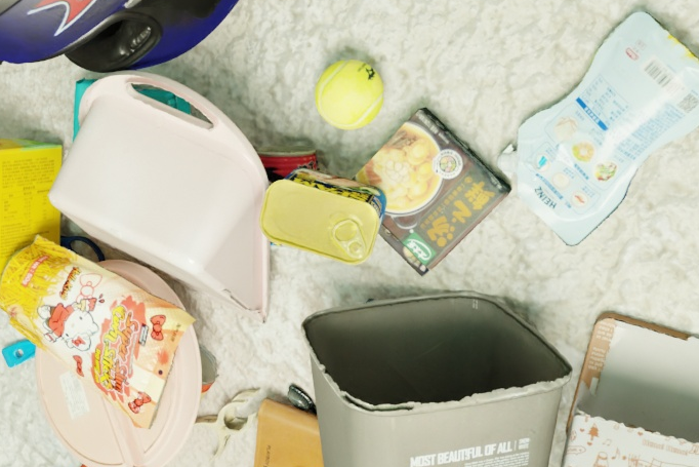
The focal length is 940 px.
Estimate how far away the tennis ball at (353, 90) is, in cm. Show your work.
Endpoints: (349, 59), (349, 130)
Real size ~ 6.7 cm
Size in pixels = 130 - 59 = 71 px
Distance = focal length * real size / size in pixels = 940 * 6.7 / 71 = 88.7 cm
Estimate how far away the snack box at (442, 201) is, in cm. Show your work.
Endpoints: (381, 236), (469, 148)
Real size ~ 11.7 cm
Size in pixels = sqrt((469 - 381)**2 + (236 - 148)**2) = 124 px
Distance = focal length * real size / size in pixels = 940 * 11.7 / 124 = 88.7 cm
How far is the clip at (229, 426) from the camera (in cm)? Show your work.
Endpoints: (199, 424), (258, 387)
Real size ~ 7.6 cm
Size in pixels = sqrt((258 - 199)**2 + (424 - 387)**2) = 70 px
Distance = focal length * real size / size in pixels = 940 * 7.6 / 70 = 102.1 cm
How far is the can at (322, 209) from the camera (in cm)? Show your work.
Endpoints: (264, 198), (379, 229)
Real size ~ 10.5 cm
Size in pixels = sqrt((379 - 264)**2 + (229 - 198)**2) = 119 px
Distance = focal length * real size / size in pixels = 940 * 10.5 / 119 = 82.9 cm
